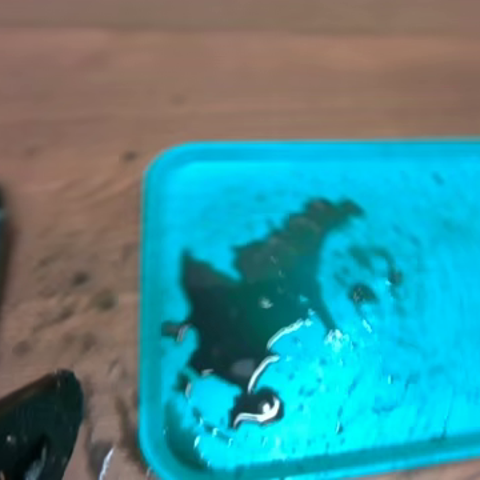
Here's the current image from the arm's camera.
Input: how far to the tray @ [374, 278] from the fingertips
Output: ~29.3 cm
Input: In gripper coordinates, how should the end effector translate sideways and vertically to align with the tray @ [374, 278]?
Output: 7.3 cm to the right; 12.3 cm down
